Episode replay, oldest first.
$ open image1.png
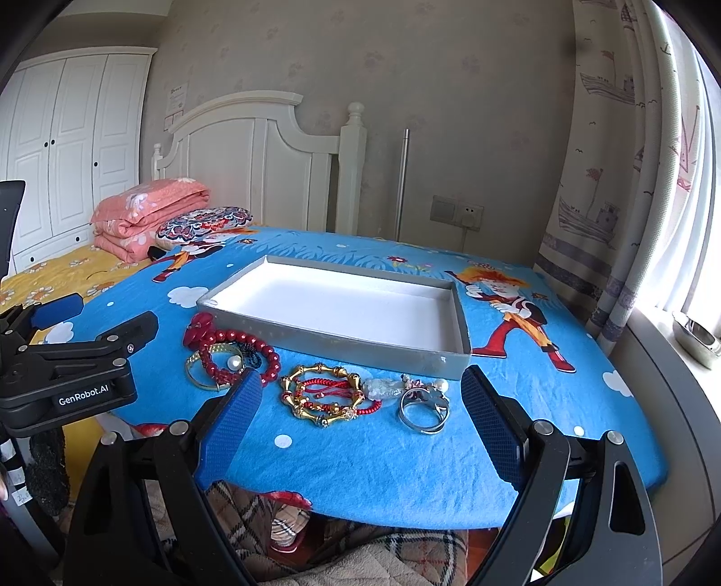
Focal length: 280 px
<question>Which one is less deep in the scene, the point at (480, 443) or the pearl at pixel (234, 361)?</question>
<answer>Going with the point at (480, 443).</answer>
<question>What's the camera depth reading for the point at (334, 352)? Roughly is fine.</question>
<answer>Its depth is about 10 in.</answer>
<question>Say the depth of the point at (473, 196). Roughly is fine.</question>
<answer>Maybe 32 in.</answer>
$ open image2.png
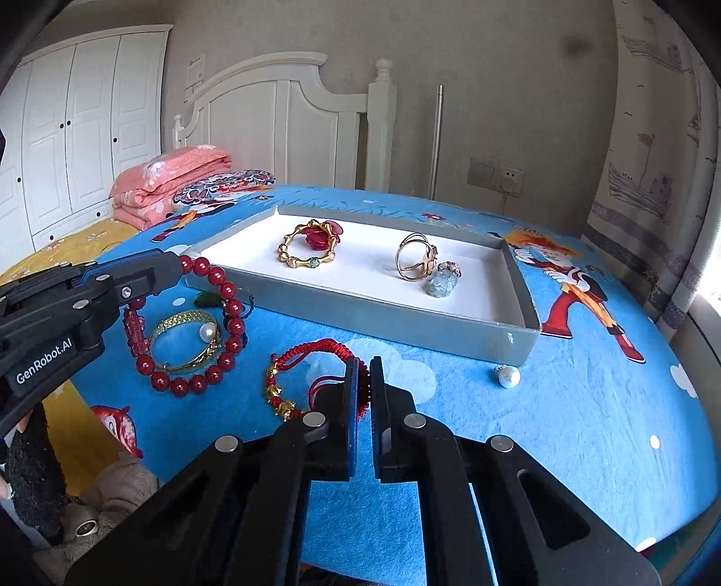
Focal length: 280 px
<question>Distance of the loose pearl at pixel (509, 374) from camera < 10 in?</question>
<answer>yep</answer>
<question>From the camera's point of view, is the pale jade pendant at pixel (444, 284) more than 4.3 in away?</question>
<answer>yep</answer>
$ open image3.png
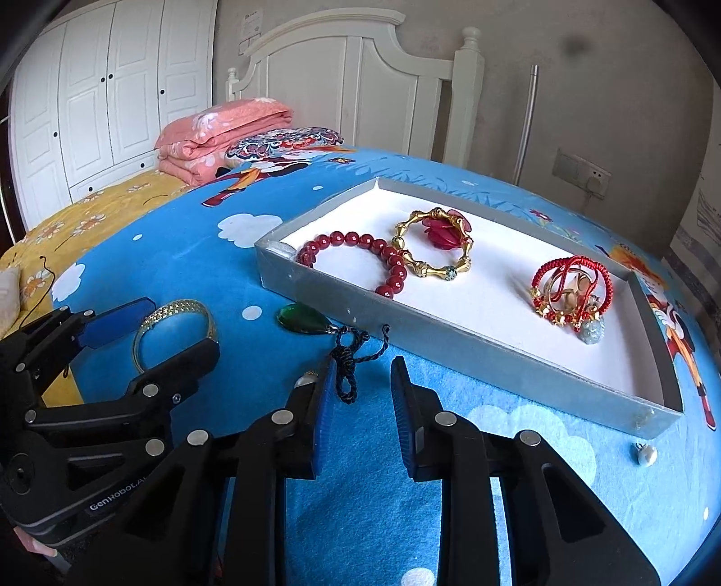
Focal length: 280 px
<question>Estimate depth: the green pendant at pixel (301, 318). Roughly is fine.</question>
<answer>I'd estimate 6 in.</answer>
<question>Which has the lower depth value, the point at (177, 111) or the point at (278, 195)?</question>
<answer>The point at (278, 195), it seems.</answer>
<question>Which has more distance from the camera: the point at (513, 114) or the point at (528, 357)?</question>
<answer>That's the point at (513, 114).</answer>
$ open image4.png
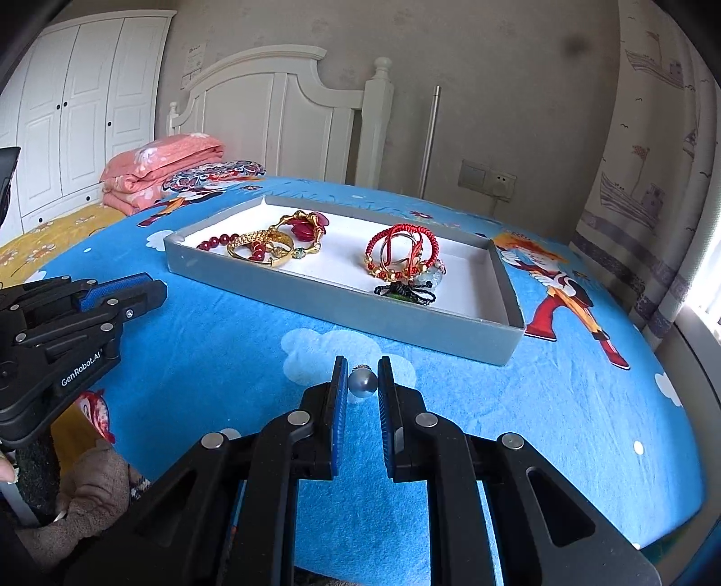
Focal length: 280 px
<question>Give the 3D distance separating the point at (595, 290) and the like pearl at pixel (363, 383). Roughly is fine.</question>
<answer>Roughly 16 in in a straight line.</answer>
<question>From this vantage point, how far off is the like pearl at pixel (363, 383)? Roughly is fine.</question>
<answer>That's 5 in.</answer>
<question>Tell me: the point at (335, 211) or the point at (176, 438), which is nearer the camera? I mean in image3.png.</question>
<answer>The point at (176, 438) is nearer the lens.</answer>
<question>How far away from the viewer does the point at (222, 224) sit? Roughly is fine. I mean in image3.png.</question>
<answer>10 in.</answer>
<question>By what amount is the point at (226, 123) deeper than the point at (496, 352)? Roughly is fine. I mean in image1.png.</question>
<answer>The point at (226, 123) is farther by 28 in.</answer>
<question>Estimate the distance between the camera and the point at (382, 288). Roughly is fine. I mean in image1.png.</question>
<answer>Approximately 16 in.</answer>
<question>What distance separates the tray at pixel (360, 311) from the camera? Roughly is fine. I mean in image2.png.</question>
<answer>It's roughly 7 in from the lens.</answer>
